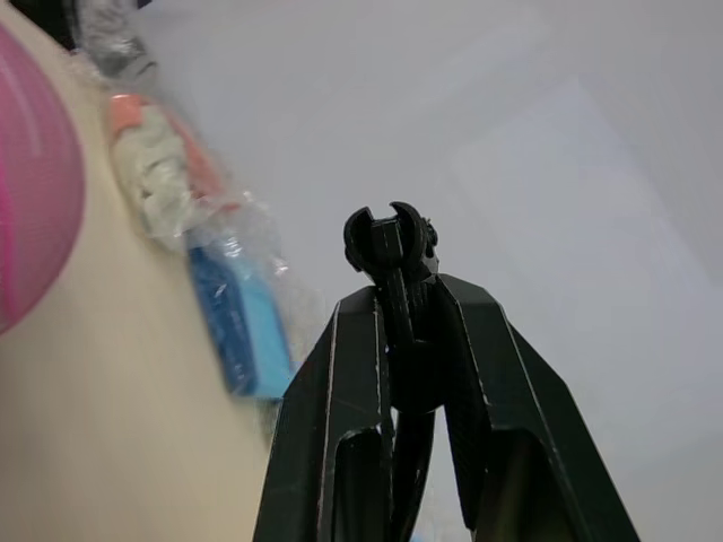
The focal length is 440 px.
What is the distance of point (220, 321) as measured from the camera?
45.8 cm

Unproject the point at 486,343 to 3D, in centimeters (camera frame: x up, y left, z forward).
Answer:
(-1.1, -2.0, 6.8)

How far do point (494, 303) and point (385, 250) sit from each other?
2.4 centimetres

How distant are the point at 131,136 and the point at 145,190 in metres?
0.092

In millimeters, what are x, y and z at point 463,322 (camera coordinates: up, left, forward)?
(-9, -17, 72)

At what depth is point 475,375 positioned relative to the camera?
0.064m

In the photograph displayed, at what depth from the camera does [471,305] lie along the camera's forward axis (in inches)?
2.99

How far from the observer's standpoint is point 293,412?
64 mm

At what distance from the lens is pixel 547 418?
6.1 cm

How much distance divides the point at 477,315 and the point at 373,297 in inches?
0.84

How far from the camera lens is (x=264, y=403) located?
474mm

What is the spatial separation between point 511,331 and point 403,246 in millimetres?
30

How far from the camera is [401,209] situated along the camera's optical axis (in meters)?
0.095

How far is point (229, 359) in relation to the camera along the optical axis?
0.440 meters

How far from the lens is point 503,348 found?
0.067m

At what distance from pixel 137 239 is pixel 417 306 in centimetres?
43.1

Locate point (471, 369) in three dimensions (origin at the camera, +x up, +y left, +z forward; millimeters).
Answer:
(-15, -17, 65)
